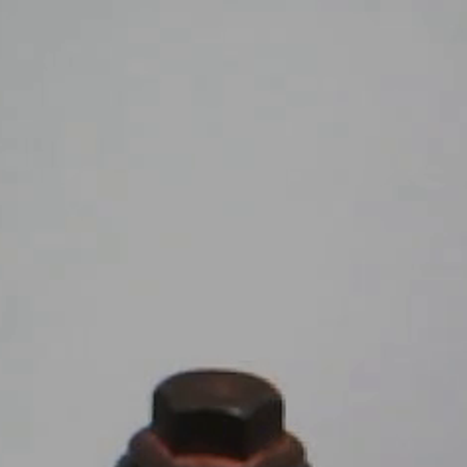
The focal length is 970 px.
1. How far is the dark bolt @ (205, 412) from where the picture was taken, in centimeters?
~10.5 centimeters
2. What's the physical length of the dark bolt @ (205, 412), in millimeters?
~15 millimeters
